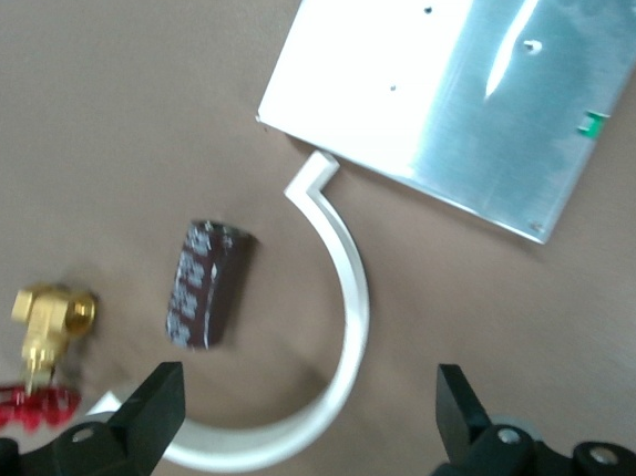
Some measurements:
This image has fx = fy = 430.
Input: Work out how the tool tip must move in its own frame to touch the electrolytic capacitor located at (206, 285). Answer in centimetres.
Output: Left 5.4 centimetres, up 2.8 centimetres and forward 5.1 centimetres.
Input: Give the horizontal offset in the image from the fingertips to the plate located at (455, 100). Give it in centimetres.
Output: Right 5.8 centimetres.
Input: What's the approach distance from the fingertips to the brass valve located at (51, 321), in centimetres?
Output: 7.2 centimetres.
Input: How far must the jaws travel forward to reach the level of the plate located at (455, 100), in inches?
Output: 0.6 inches.
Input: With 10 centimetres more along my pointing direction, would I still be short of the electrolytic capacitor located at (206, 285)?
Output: No.
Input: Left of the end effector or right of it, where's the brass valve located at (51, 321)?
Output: Left.
